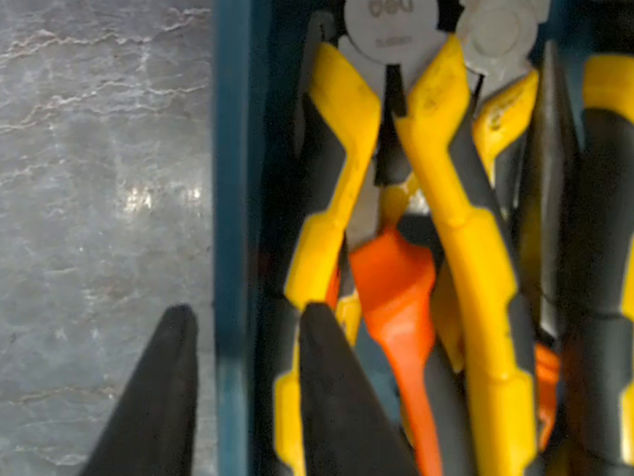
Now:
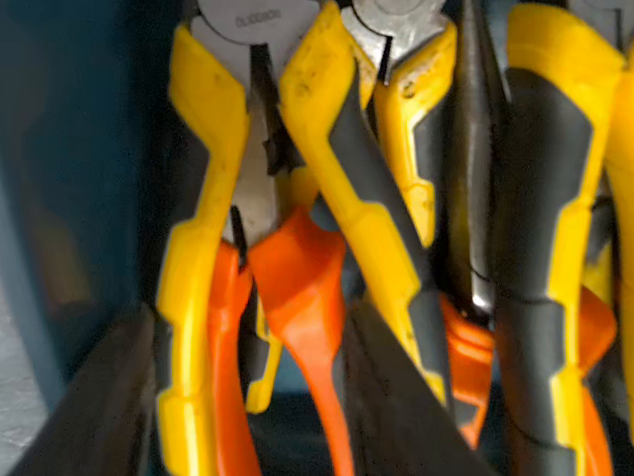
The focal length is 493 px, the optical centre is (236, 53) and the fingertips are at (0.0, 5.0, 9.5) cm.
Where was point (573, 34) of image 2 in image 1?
out of view
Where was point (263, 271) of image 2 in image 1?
[365, 273]
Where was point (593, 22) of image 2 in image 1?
out of view
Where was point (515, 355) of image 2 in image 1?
[584, 370]
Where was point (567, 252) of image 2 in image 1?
out of view
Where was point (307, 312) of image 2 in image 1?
[405, 312]
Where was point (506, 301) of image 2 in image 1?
[579, 318]
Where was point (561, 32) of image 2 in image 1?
out of view
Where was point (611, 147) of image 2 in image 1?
out of view
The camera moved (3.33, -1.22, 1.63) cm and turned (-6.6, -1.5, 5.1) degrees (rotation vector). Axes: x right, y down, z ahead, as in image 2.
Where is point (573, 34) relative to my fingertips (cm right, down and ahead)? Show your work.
In image 1: out of view, so can't triangulate
Depth by eye ≈ 9.5 cm
Right of the camera = (x - centre x) × depth / focal length = (573 - 236) × 9.5 / 493 = 6.5 cm
Down from the camera = (y - centre y) × depth / focal length = (34 - 53) × 9.5 / 493 = -0.4 cm
From the fingertips = (right, down, depth) - fingertips = (6.5, -0.4, 9.5) - (0.0, 5.0, 9.5) = (6.5, -5.4, 0.0) cm
Between the fingers? no
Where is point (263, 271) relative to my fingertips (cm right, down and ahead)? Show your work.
In image 1: (365, 273)
Lens distortion: small
Corrected for the turn = (365, 273) rotated by (6.6, 1.5, -5.1) degrees = (389, 197)
Parallax in x = 389 - 263 = 126 px
Pixels from centre = 389 - 236 = 153 px
Depth = (focal length × move right - pixels from centre × move ahead) / parallax = (493 × 3.33 - 153 × 1.63) / 126 = (1641.69 - 249.39) / 126 = 1392.3 / 126 = 11.0 cm
Right of the camera ≈ 0.6 cm
Down from the camera ≈ 4.6 cm
From the fingertips = (right, down, depth) - fingertips = (0.6, 4.6, 11.0) - (0.0, 5.0, 9.5) = (0.6, -0.4, 1.5) cm
Between the fingers? no
